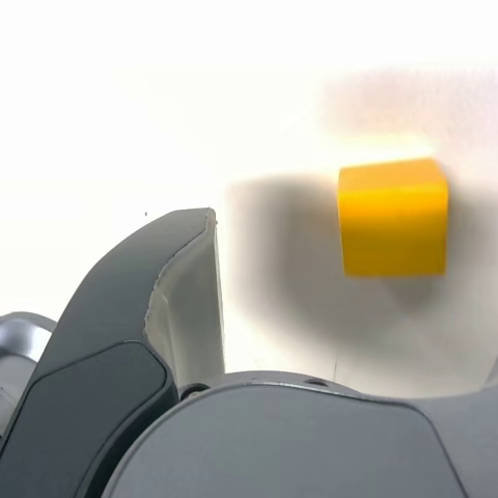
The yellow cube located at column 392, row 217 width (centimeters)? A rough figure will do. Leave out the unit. 4
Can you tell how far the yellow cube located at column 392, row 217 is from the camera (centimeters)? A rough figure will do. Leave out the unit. 16
